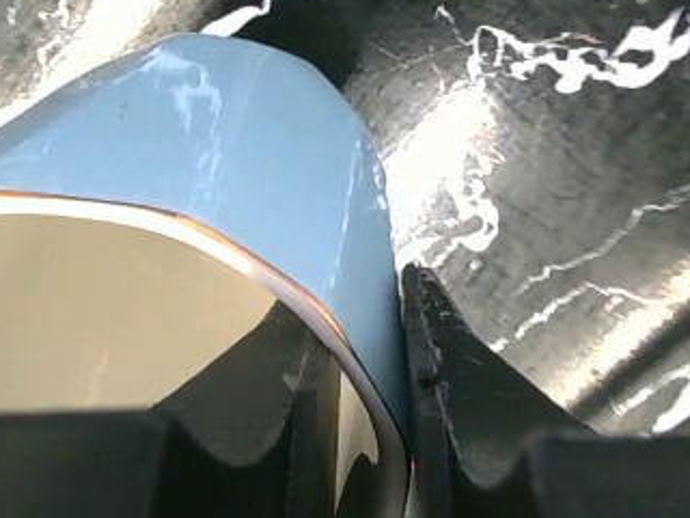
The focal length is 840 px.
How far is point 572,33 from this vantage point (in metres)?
0.233

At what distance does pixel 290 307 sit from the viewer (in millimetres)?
104

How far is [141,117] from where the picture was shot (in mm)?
122

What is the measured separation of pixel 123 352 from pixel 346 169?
0.057 metres

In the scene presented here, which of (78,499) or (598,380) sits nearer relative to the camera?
(78,499)

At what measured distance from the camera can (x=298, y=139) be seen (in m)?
0.138

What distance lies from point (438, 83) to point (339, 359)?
15.3cm

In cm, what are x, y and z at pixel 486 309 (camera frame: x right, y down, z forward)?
(4.6, 1.6, 27.5)

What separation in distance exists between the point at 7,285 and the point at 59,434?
0.123m

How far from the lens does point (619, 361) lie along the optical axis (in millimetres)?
282

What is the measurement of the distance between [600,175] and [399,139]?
0.063 m

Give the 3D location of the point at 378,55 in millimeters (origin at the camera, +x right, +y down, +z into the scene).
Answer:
(10, -59, 238)

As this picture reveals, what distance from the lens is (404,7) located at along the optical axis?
0.761ft

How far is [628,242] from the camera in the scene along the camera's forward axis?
26.2 centimetres

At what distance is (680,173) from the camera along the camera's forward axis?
0.251 m

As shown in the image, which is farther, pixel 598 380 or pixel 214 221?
pixel 598 380

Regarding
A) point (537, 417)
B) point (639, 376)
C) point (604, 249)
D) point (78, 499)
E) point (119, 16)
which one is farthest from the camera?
point (639, 376)

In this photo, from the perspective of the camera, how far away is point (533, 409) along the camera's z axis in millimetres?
82

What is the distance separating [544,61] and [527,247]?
60 millimetres

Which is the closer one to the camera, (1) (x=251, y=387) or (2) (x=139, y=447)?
(2) (x=139, y=447)

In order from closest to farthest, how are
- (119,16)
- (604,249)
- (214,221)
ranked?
(214,221) → (119,16) → (604,249)

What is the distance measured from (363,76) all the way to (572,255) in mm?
88

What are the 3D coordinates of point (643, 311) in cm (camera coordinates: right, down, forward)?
(9.8, 1.7, 27.3)
